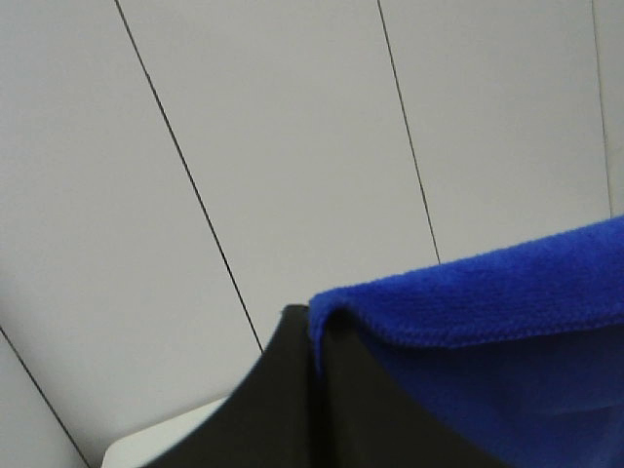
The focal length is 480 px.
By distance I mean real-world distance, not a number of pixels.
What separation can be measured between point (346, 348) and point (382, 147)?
2.783 feet

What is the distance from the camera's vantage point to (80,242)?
0.813 meters

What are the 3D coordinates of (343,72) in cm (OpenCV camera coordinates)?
(5.9, -24.9, 85.8)

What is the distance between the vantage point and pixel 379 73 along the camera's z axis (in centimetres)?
87.6

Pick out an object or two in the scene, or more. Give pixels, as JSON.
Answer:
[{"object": "towel", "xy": [487, 292]}]

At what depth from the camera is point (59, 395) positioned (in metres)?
0.882

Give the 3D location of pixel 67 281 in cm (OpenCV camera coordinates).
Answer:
(-41.2, 11.7, 82.6)

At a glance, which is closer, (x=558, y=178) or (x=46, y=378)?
(x=46, y=378)

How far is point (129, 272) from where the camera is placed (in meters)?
0.847

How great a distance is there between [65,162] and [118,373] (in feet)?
1.312

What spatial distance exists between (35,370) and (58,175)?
35.7 centimetres

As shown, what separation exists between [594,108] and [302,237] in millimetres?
657

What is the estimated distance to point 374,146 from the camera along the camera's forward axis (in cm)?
91.3

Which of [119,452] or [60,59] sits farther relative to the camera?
[119,452]

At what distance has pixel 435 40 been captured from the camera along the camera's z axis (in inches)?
34.80

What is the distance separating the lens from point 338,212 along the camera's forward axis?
93.0 centimetres

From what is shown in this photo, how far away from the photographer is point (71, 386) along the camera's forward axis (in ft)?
2.894

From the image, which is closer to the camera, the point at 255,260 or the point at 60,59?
the point at 60,59
